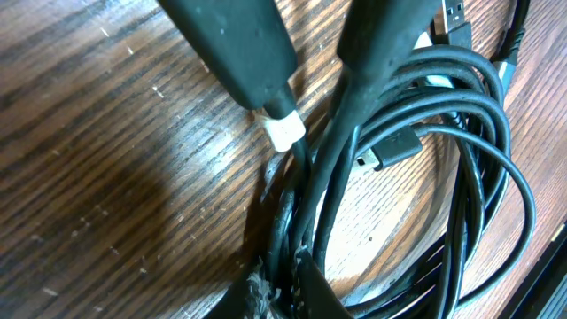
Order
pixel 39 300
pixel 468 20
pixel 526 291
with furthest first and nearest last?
pixel 526 291 → pixel 468 20 → pixel 39 300

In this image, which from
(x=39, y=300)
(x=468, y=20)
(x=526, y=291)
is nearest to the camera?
(x=39, y=300)

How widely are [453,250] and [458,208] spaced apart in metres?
0.018

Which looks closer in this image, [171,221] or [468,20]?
[171,221]

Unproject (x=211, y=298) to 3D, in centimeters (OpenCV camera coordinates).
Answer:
(-2.3, 4.4, 9.1)

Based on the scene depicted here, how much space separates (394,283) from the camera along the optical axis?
13.5 centimetres

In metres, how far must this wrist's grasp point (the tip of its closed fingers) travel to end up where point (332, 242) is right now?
0.027

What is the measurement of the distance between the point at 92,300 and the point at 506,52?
0.603 feet

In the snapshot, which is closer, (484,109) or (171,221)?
(171,221)

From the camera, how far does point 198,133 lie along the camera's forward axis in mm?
75

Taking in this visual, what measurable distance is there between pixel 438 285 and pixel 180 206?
115 mm

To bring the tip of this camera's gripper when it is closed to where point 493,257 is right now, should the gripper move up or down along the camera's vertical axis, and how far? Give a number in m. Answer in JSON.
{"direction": "down", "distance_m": 0.036}

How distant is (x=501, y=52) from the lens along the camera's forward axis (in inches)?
5.22

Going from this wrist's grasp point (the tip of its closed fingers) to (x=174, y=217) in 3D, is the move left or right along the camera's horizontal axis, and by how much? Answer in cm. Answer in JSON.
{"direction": "left", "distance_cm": 2.9}

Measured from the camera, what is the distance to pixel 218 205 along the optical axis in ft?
0.274

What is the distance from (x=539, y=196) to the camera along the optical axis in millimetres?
216

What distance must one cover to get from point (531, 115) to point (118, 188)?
216 millimetres

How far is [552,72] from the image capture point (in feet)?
0.554

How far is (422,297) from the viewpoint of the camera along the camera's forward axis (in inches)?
5.24

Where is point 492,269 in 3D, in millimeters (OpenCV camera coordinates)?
(152, 80, 208)

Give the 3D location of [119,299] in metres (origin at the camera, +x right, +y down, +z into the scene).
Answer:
(-0.044, 0.037, 0.076)

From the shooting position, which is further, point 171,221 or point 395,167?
point 395,167

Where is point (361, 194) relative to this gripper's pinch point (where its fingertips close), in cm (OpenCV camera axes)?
(3.2, -2.0, 1.9)

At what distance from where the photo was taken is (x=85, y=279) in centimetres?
7.1

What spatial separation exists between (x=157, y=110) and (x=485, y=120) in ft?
0.371

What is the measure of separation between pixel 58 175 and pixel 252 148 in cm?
4.6

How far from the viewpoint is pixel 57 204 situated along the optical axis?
0.063 meters
